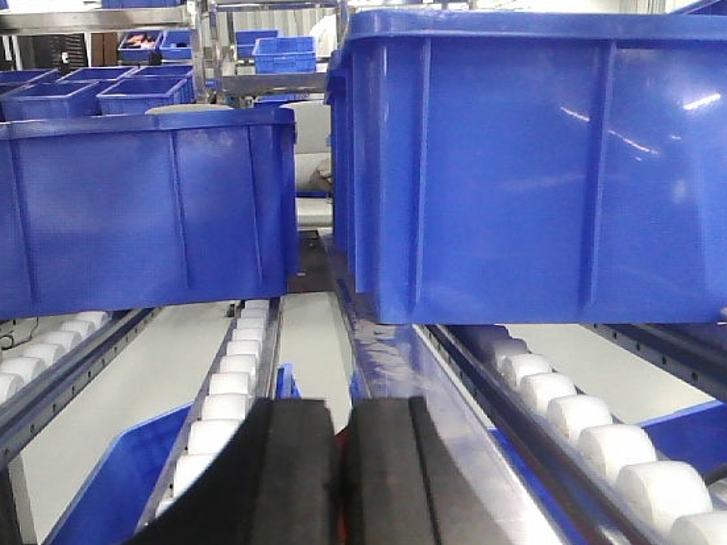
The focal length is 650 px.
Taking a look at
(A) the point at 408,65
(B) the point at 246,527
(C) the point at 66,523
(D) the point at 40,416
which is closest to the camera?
(B) the point at 246,527

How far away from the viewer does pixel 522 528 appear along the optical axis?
25.9 cm

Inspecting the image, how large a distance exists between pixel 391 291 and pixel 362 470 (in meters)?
0.292

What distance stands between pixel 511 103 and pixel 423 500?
31.2 cm

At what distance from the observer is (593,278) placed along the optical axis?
1.268 ft

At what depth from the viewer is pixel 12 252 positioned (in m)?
0.551

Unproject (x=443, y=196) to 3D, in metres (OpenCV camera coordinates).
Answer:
(0.045, -0.043, 0.370)

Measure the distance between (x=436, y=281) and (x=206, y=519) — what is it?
31.2 centimetres

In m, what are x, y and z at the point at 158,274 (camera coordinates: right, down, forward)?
(-0.182, 0.002, 0.570)

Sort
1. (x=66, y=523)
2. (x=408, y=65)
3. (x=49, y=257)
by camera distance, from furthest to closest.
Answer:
(x=66, y=523), (x=49, y=257), (x=408, y=65)

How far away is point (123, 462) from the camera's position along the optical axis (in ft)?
3.754

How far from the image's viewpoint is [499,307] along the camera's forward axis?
1.283 ft

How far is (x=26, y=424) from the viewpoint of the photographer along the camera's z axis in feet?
1.269

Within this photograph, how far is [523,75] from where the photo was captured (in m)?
0.358

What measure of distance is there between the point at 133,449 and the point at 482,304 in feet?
3.258

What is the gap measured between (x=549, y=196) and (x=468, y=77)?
0.083m

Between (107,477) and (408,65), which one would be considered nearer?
(408,65)

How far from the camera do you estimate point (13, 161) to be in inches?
21.02

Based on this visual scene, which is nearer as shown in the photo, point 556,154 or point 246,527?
point 246,527

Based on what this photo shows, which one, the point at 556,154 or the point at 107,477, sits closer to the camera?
the point at 556,154

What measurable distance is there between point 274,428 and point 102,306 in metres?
0.523

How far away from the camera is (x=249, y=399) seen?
408 millimetres

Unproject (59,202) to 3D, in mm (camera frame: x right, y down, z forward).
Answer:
(-261, -60, 547)
